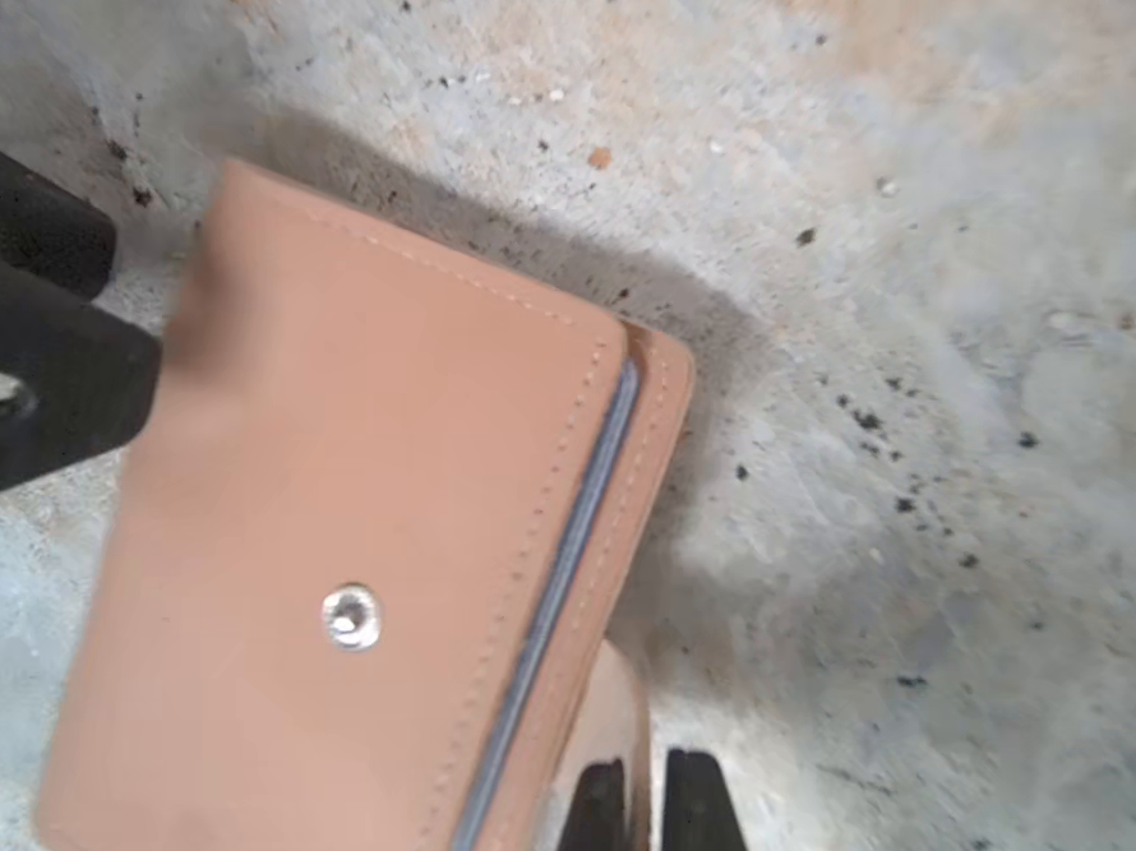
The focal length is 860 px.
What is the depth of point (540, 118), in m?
0.146
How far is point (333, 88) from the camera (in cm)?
15.0
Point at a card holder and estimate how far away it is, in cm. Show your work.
Pixel: (332, 556)
Edges: (107, 542), (624, 712)
Size in pixels = √((624 − 107)² + (712 − 542)²) = 544 px
True size ≈ 8.3 cm
Distance = focal length × true size / size in pixels = 860 × 8.3 / 544 = 13.1 cm
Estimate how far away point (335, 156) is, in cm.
15.0
